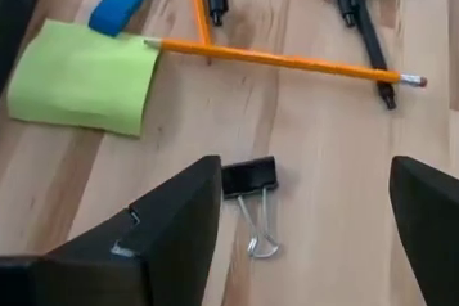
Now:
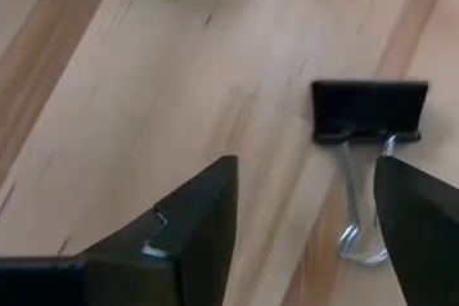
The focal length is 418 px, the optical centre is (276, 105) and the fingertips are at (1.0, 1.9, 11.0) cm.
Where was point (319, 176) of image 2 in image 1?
[231, 217]
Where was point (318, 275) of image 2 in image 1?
[240, 271]
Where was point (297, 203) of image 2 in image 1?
[220, 234]
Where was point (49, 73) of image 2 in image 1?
[75, 196]
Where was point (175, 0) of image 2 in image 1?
[138, 141]
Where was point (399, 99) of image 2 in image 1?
[263, 167]
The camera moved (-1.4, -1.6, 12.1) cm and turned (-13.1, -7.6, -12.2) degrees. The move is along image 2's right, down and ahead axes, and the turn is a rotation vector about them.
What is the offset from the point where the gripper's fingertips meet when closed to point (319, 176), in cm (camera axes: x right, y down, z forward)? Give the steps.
Same point in image 1: (231, 217)
Lens distortion: small
With the camera's turn undone = (231, 217) rotated by (13.1, 7.6, 12.2) degrees = (275, 113)
Parallax in y = 113 - 176 = -63 px
Pixels from centre = 113 - 105 = 8 px
Depth = (focal length · move down - pixels from centre · move ahead) / parallax = (418 · (-1.6) - 8 · 12.1) / (-63) = (-668.8 - 96.8) / (-63) = -765.6 / (-63) = 12.2 cm
Right of the camera = (x - centre x) · depth / focal length = (319 - 276) · 12.2 / 418 = 1.3 cm
Down from the camera = (y - centre y) · depth / focal length = (176 - 105) · 12.2 / 418 = 2.1 cm
Offset = (right, down, depth) - fingertips = (1.3, 2.1, 12.2) - (1.0, 1.9, 11.0) = (0.3, 0.2, 1.2) cm
Between the fingers? maybe
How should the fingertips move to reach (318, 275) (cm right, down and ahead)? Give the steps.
Same point in image 1: (240, 271)
Lens distortion: small
With the camera's turn undone = (240, 271) rotated by (13.1, 7.6, 12.2) degrees = (274, 163)
Parallax in y = 163 - 275 = -112 px
Pixels from centre = 163 - 105 = 58 px
Depth = (focal length · move down - pixels from centre · move ahead) / parallax = (418 · (-1.6) - 58 · 12.1) / (-112) = (-668.8 - 701.8) / (-112) = -1370.6 / (-112) = 12.2 cm
Right of the camera = (x - centre x) · depth / focal length = (318 - 276) · 12.2 / 418 = 1.2 cm
Down from the camera = (y - centre y) · depth / focal length = (275 - 105) · 12.2 / 418 = 5.0 cm
Offset = (right, down, depth) - fingertips = (1.2, 5.0, 12.2) - (1.0, 1.9, 11.0) = (0.2, 3.1, 1.2) cm
Between the fingers? no
